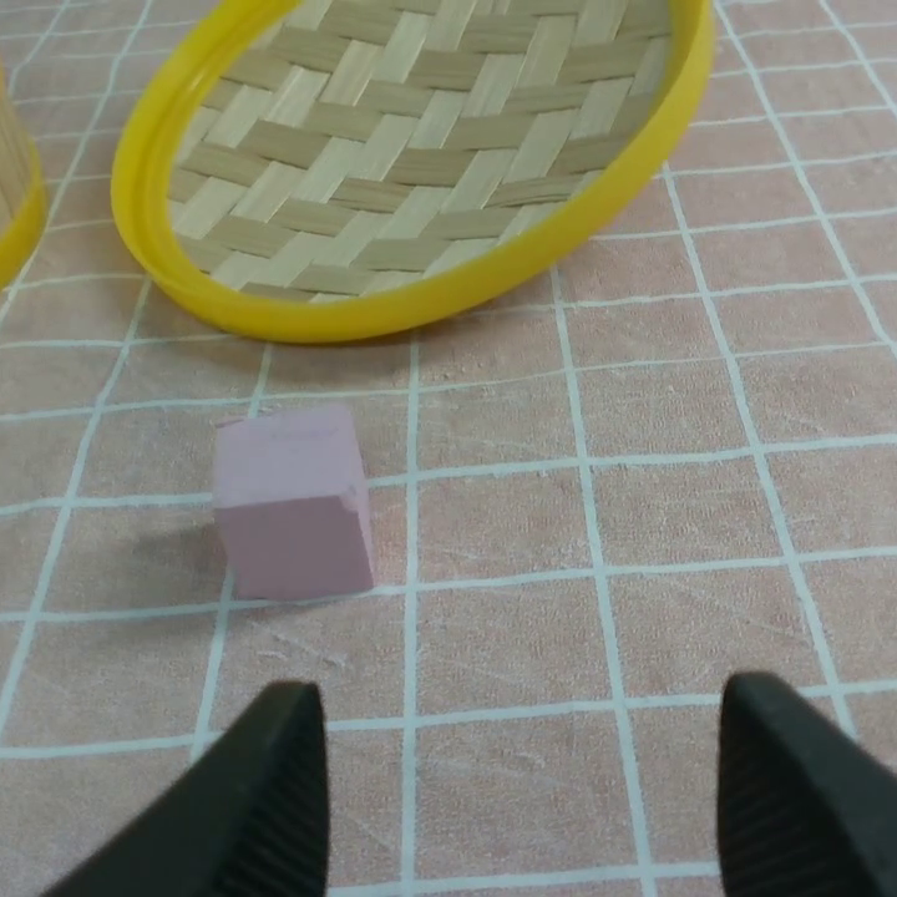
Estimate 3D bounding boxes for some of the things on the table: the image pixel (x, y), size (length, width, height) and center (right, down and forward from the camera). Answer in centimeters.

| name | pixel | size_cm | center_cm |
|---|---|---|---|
| pink cube | [290, 503] | [3.6, 3.4, 3.4] | [-3.8, 1.6, 29.0] |

